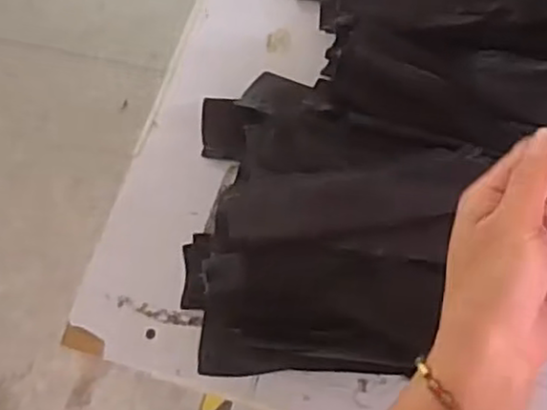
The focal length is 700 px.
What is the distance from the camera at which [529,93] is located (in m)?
0.519

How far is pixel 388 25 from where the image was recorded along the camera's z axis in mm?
523

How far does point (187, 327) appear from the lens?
57.0 centimetres

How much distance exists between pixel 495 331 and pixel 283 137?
9.67 inches

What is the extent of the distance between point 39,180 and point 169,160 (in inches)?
43.01

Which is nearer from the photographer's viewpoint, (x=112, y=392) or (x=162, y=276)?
(x=162, y=276)

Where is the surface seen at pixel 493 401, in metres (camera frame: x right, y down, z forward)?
(0.108, 0.096, 0.338)

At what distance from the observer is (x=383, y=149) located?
0.490m

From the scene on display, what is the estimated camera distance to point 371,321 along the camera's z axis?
485 millimetres

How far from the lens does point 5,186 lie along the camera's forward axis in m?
1.641

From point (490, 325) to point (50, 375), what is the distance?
1228 mm

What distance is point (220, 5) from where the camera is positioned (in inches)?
24.68

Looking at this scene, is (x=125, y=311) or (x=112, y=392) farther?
(x=112, y=392)

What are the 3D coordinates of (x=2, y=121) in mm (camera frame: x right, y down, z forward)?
(-610, -196, 1675)

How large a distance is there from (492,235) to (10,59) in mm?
1578

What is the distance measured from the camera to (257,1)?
0.629 m

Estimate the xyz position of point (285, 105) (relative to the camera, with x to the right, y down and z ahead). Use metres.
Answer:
(0.011, -0.082, 0.566)

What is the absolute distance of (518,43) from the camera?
50.0 centimetres

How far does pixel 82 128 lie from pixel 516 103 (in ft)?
4.133

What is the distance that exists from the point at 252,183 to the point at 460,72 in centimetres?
17.9
